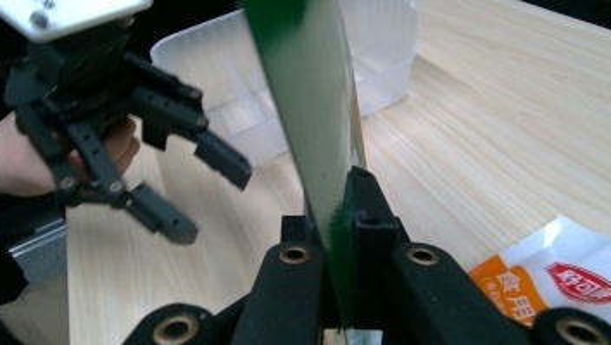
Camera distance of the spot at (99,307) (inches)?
11.1 inches
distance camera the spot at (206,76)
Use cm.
41.6 centimeters
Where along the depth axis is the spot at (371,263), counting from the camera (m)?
0.075 meters
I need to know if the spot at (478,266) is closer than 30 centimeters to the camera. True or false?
true
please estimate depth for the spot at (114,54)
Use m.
0.217 meters
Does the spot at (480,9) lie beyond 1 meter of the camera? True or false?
false
